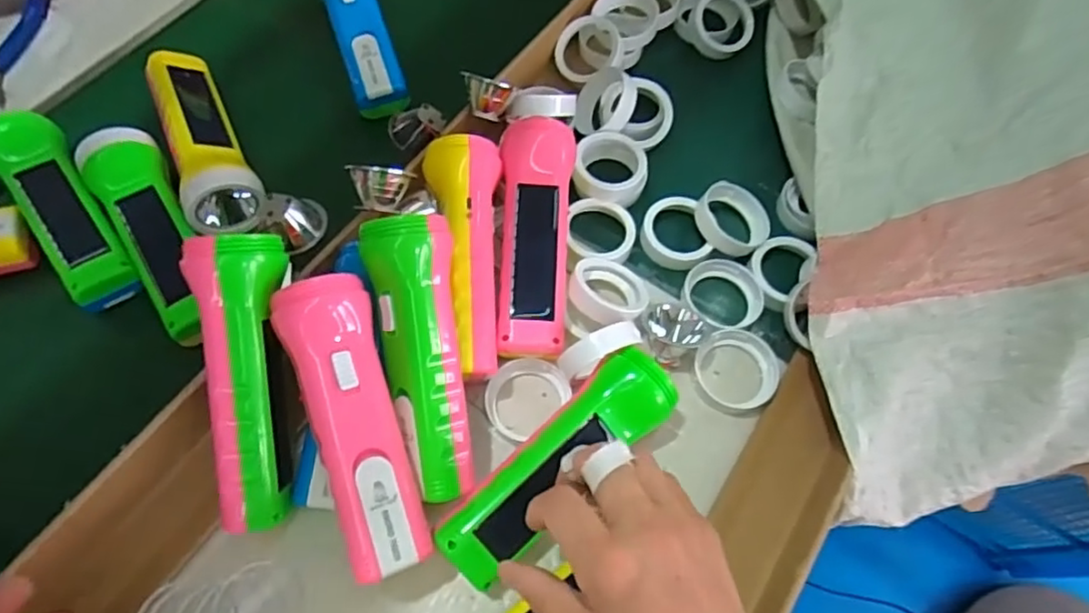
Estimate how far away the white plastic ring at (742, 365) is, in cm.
41.4
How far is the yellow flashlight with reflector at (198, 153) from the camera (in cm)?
48.2
